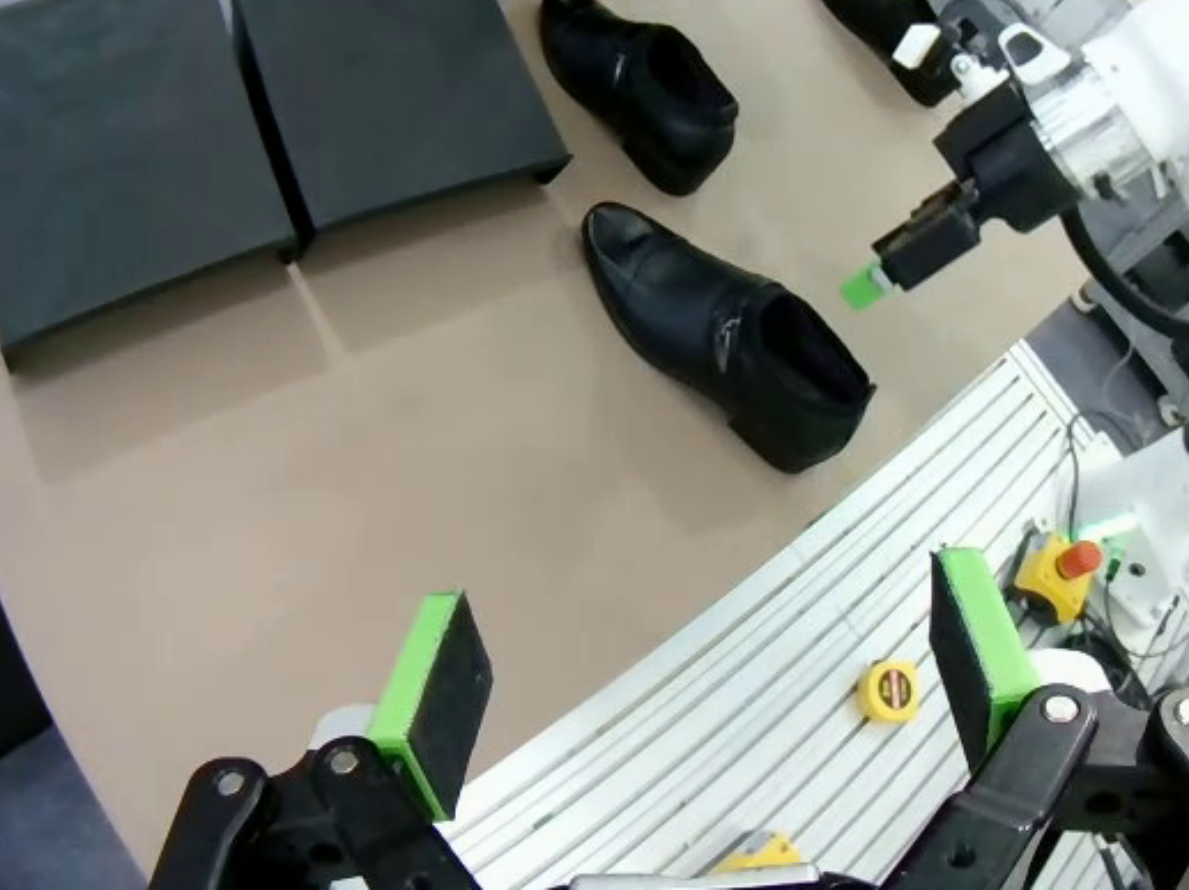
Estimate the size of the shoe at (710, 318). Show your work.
True size ≈ 27.3 cm
Endpoints: (587, 215), (849, 435)
Size in pixels = √((849 − 587)² + (435 − 215)²) = 342 px
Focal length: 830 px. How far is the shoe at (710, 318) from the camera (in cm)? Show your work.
Depth = focal length × true size ÷ size in pixels = 830 × 27.3 ÷ 342 = 66.3 cm
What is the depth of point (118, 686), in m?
0.370
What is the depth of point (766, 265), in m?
0.764
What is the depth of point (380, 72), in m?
0.565
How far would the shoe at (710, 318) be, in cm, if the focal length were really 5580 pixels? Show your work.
Depth = focal length × true size ÷ size in pixels = 5580 × 27.3 ÷ 342 = 445.4 cm
